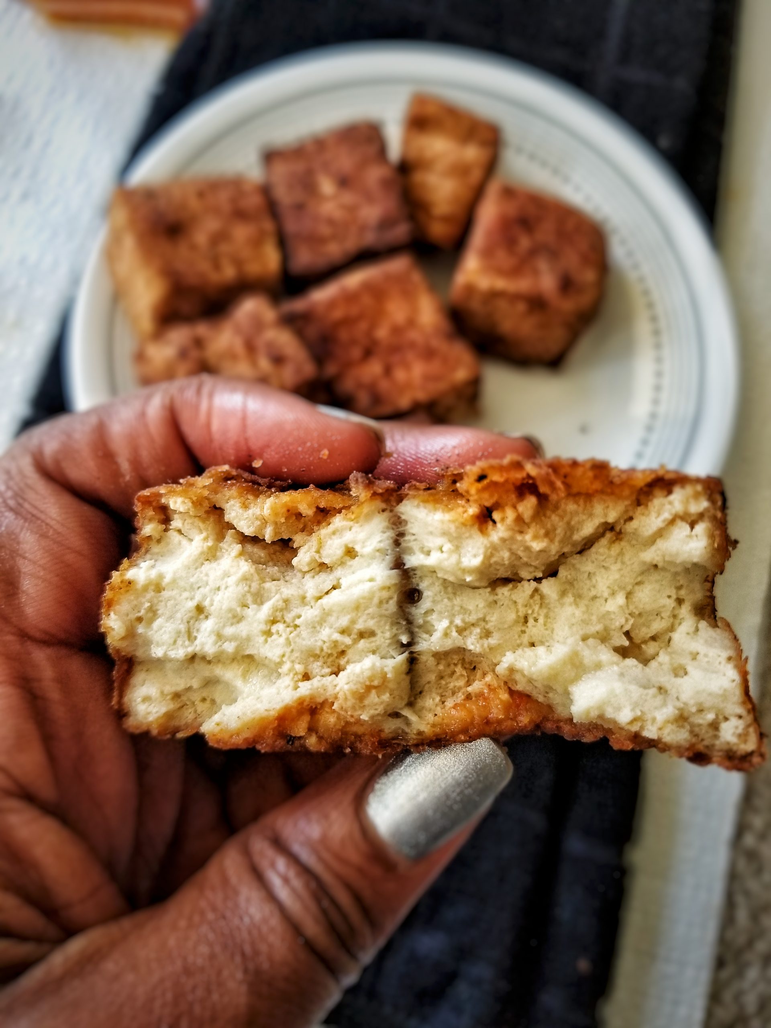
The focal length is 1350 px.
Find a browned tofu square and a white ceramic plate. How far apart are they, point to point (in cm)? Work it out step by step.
Browned tofu square: pixel (386, 342), depth ~ 34.5 cm
White ceramic plate: pixel (543, 146), depth ~ 36.1 cm
Offset across the image ~ 6.9 cm
Depth offset = 36.1 - 34.5 = 1.6 cm
Straight-line distance = sqrt(offset across the image**2 + depth offset**2) = sqrt(6.9**2 + 1.6**2) = 7.1 cm
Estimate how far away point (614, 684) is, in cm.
22.4
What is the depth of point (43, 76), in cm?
32.8
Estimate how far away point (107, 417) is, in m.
0.276
